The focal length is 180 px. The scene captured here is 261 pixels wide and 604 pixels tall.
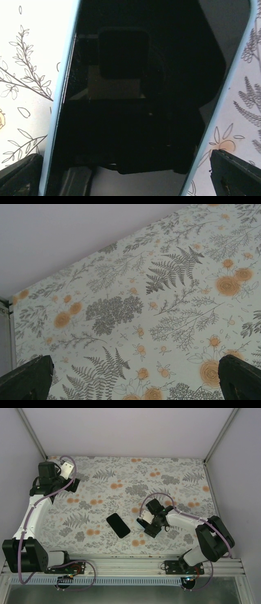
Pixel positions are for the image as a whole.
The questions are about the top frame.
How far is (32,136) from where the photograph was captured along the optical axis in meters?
0.090

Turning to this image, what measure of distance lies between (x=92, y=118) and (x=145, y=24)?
5.3 centimetres

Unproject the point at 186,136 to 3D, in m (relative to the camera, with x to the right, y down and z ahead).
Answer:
(0.031, 0.022, 0.099)

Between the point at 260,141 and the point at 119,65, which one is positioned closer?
the point at 119,65

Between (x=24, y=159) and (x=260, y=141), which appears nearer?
(x=24, y=159)

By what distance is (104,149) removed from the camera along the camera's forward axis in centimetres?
9.5

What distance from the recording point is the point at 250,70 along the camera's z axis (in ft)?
0.310

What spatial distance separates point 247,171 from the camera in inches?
2.65

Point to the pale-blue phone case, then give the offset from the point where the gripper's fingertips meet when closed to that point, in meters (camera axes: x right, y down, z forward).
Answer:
(61,87), offset (-0.033, -0.040, -0.009)

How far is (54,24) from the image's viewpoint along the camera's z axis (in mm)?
79

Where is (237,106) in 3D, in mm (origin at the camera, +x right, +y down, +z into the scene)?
(60, 5, 99)

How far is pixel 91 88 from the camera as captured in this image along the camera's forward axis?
0.285 ft

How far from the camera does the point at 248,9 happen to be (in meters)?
0.086

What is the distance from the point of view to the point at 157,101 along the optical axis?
3.61 inches

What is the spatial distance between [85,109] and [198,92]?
6.0cm

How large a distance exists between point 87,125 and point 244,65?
3.48 inches

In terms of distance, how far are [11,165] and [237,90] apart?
0.118 metres
